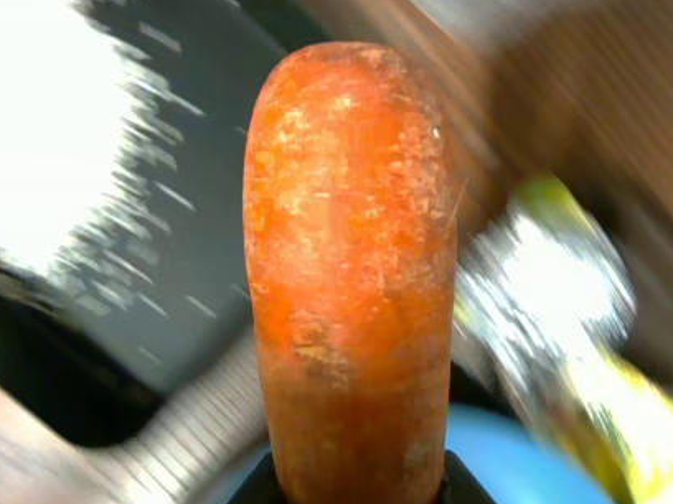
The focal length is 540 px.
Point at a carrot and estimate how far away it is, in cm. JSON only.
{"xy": [350, 180], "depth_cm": 6.2}
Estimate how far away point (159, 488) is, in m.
0.260
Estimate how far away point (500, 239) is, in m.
0.236
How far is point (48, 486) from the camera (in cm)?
25.8
